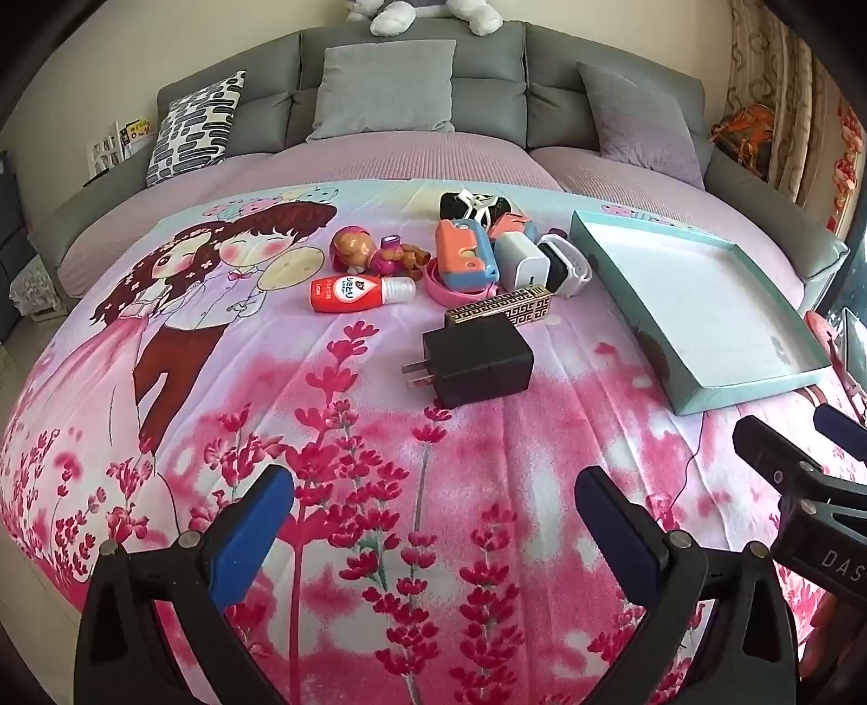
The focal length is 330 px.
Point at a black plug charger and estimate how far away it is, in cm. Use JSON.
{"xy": [474, 360], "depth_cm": 16.7}
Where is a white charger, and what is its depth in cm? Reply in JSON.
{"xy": [522, 263], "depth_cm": 21.5}
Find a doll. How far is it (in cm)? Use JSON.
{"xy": [353, 250], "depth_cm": 23.7}
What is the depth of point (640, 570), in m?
0.061
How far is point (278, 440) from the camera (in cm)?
15.8
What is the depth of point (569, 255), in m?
0.262
